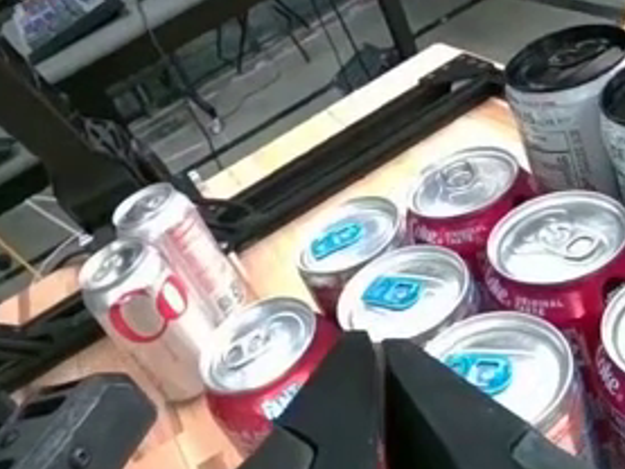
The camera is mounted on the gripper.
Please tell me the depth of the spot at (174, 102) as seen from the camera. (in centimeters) 377.3 centimeters
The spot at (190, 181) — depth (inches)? 32.8 inches
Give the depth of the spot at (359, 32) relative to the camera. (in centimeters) 348.6 centimeters
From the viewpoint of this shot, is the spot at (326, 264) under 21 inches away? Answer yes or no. yes
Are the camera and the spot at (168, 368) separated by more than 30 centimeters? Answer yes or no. yes
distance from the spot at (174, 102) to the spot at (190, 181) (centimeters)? 305.6 centimeters
